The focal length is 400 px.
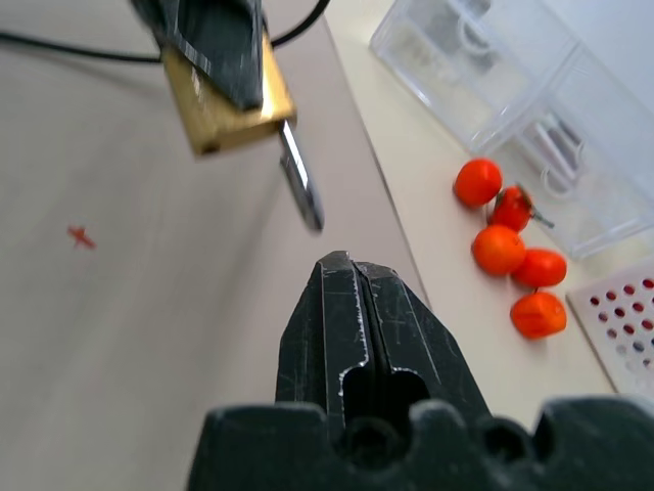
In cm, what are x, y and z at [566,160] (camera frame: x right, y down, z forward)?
(22.2, -7.6, 36.5)

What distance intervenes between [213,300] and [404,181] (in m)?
0.197

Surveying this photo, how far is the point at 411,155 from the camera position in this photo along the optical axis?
363mm

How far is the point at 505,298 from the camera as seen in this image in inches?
13.30

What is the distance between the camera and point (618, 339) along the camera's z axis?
0.342 metres

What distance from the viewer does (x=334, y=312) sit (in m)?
0.068

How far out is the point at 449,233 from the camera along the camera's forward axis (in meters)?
0.340

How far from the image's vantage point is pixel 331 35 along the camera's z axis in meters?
0.392

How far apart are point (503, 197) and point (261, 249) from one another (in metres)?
0.229

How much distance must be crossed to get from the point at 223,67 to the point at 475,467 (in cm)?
8.6

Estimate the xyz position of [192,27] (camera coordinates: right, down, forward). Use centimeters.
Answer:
(-2.9, -4.9, 9.0)

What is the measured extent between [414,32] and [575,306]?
29.6 centimetres

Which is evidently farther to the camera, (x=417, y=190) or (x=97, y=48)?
(x=417, y=190)

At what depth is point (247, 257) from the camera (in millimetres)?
238

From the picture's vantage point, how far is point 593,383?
34.7 centimetres

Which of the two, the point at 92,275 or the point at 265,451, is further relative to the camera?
the point at 92,275

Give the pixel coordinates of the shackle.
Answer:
(301,189)

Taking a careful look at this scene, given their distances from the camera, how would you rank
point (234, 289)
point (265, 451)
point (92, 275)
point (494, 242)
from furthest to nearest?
point (494, 242), point (234, 289), point (92, 275), point (265, 451)
